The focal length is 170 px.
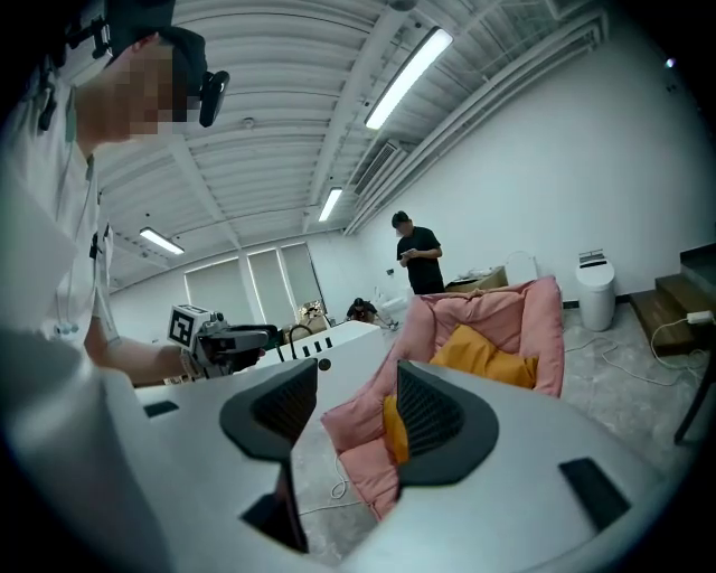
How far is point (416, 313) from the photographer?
778 mm

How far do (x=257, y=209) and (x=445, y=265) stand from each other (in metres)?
3.569

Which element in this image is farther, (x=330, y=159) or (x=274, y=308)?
(x=274, y=308)

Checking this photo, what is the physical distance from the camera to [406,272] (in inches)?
143.36

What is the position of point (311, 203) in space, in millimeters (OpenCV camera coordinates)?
(-882, -1482, 3006)

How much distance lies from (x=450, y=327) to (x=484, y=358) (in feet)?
0.821

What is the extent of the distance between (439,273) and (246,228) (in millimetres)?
3826

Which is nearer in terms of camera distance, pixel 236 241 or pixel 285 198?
pixel 285 198

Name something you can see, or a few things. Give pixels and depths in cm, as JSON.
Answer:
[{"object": "pink chair", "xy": [370, 431], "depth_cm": 48.6}, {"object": "pillow", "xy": [483, 356], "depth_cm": 41.8}]

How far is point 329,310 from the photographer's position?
4.518 metres

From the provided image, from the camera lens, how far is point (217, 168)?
4.998 feet

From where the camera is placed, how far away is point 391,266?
13.437 ft

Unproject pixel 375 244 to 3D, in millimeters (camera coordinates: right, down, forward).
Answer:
(464, -964, 4423)

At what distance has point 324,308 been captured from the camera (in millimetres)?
4518

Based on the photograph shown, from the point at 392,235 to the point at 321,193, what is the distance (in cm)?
177.6

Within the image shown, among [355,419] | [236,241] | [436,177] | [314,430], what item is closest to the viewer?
[355,419]

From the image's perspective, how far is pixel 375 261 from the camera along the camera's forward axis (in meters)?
4.646

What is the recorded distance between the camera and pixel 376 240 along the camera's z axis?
14.158ft
